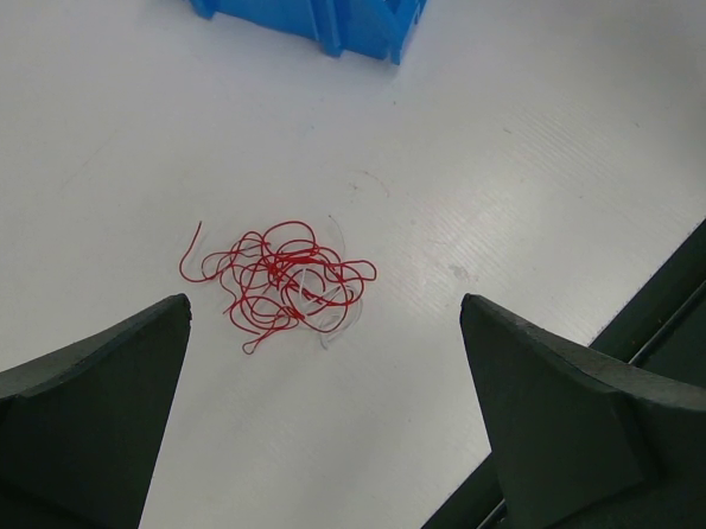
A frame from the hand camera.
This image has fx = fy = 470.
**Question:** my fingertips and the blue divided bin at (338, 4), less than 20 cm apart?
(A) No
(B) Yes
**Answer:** A

